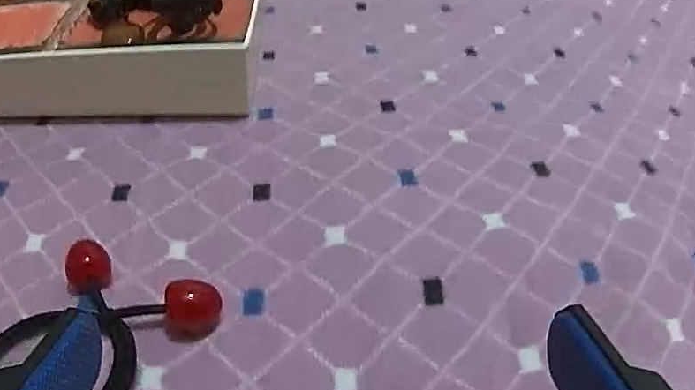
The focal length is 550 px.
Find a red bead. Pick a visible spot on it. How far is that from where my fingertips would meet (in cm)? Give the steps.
Where the fingertips would meet: pixel (322, 310), depth ~ 12.9 cm
Red bead: pixel (189, 301), depth ~ 14.4 cm
Ahead = object depth - fingertip depth = 14.4 - 12.9 = 1.5 cm
Right of the fingertips ~ -3.7 cm
Down from the fingertips ~ 0.2 cm
Distance = sqrt(ahead**2 + right**2 + down**2) = sqrt(1.5**2 + (-3.7)**2 + 0.2**2) = 4.0 cm
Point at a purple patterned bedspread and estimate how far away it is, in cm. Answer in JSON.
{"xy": [528, 90], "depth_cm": 25.0}
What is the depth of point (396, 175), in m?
0.201
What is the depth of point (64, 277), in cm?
16.3
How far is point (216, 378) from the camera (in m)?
0.138
